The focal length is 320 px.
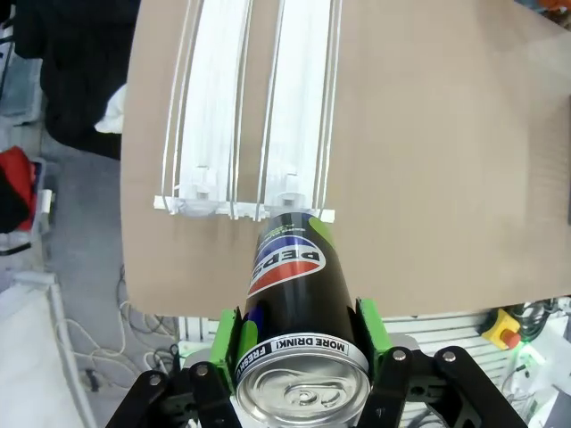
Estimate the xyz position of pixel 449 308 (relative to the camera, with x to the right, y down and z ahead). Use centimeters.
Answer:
(27.6, 15.0, 48.7)

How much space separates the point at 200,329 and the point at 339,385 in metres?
0.527

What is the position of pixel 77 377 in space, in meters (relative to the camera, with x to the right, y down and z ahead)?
(-1.157, 0.877, 1.377)

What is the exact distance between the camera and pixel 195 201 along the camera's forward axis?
420 millimetres

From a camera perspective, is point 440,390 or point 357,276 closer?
point 440,390

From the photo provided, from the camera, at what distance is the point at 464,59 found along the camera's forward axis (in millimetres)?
420

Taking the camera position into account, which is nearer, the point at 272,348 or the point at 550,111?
the point at 272,348

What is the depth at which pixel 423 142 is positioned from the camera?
439mm

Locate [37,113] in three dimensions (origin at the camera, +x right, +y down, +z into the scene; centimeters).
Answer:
(-111.9, -47.4, 109.3)

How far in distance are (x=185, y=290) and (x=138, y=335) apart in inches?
46.65

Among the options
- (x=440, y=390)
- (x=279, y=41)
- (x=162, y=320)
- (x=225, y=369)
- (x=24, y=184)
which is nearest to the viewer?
(x=440, y=390)

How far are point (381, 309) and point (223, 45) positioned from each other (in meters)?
0.452

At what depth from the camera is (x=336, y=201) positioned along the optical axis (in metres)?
0.445

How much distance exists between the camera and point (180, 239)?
0.440 m

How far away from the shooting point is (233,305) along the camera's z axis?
46.1 centimetres

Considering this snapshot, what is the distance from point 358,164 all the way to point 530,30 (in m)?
0.467

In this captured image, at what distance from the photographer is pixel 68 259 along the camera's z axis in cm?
131.2

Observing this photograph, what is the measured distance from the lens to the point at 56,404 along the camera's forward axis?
1.201 m

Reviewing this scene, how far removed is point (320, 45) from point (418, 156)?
0.213 metres

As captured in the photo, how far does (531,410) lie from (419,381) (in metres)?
1.215

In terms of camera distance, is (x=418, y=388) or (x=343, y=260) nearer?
(x=418, y=388)

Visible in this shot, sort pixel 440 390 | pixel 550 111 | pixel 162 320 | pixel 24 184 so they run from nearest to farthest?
pixel 440 390, pixel 550 111, pixel 24 184, pixel 162 320

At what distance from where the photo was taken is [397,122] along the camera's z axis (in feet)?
1.417
